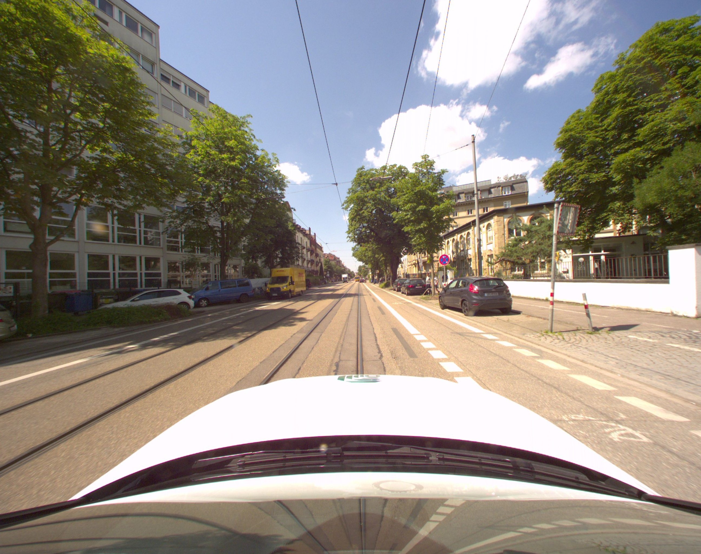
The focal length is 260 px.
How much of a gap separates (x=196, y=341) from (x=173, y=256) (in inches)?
1058

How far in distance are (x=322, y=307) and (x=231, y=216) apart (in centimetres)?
1047

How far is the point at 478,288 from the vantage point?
31.1ft

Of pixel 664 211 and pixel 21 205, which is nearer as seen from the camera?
pixel 21 205

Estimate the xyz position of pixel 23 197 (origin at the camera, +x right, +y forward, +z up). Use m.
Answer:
(-11.30, 8.91, 2.62)

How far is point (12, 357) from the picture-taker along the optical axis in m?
6.36

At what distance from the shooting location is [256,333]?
7847 millimetres

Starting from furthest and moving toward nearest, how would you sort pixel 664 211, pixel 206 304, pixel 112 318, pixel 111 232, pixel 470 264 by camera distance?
pixel 470 264, pixel 111 232, pixel 206 304, pixel 664 211, pixel 112 318

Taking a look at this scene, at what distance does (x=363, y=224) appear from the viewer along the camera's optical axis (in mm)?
39230

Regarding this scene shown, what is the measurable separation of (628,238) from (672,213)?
9.67 metres

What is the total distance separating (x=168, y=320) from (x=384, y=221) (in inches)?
998

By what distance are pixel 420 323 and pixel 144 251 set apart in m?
25.3

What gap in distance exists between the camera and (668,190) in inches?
530

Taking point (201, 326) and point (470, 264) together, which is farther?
point (470, 264)

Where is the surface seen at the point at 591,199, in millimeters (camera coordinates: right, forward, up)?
(16291, 18122, 5167)

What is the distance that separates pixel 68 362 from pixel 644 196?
22.6 metres

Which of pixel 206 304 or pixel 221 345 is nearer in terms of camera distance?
pixel 221 345

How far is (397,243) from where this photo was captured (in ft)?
99.0

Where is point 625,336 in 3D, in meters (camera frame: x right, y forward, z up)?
(5.98, 5.80, -1.32)

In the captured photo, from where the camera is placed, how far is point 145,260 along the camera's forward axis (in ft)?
81.6

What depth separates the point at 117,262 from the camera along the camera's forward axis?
69.9ft

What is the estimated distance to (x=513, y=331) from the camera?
23.0ft

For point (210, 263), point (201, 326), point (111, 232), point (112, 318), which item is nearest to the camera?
point (201, 326)
